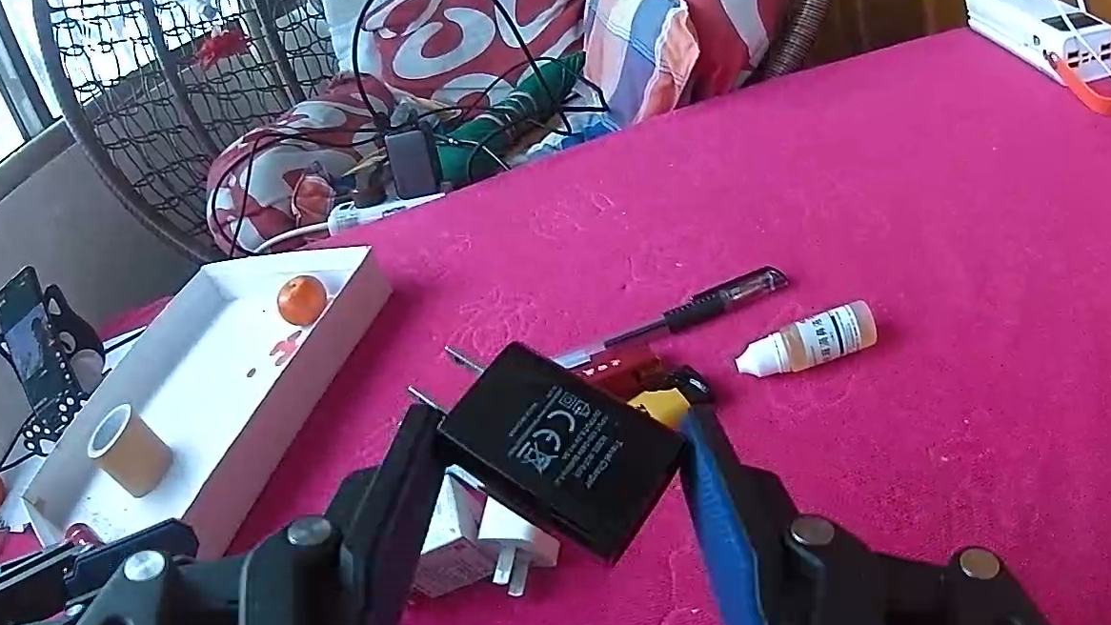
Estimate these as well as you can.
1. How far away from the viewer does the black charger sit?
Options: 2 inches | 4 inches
4 inches
